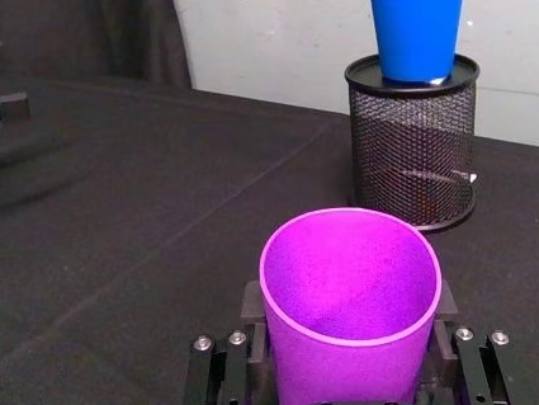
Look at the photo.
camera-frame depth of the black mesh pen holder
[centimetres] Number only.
30.2
